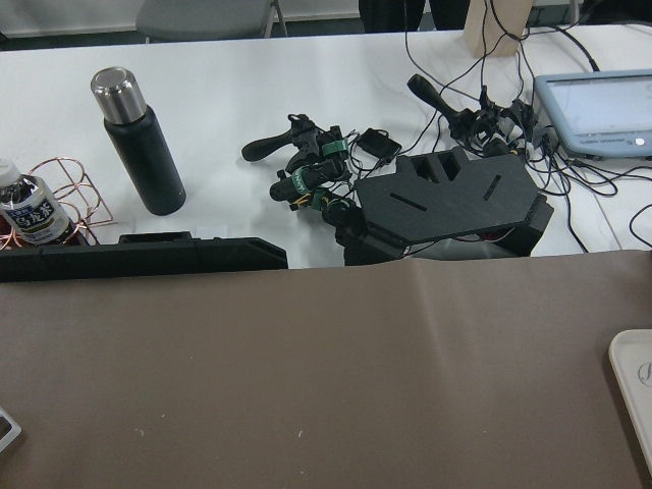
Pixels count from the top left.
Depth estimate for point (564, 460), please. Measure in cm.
Estimated at 47.1 cm.
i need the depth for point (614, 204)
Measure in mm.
I'd estimate 793 mm.
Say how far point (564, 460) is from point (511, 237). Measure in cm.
32.0 cm
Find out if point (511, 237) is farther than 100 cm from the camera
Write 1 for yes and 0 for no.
0
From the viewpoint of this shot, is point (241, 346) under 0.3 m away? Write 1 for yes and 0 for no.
0
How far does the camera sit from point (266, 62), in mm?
About 1021 mm from the camera.
